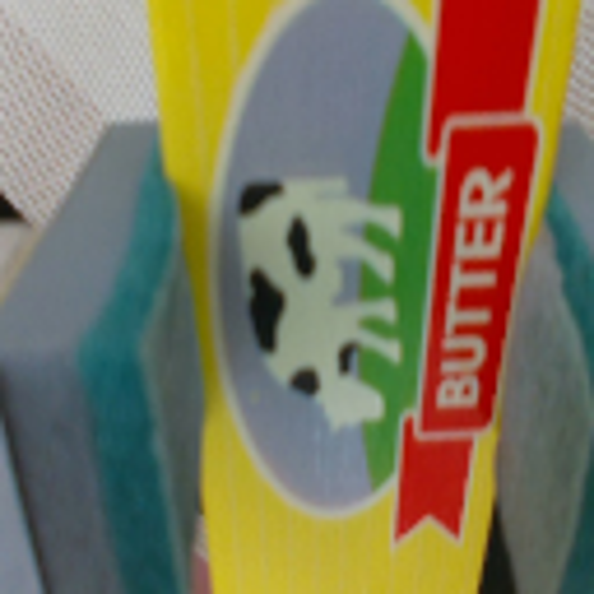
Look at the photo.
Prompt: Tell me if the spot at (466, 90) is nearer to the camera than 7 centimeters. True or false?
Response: True

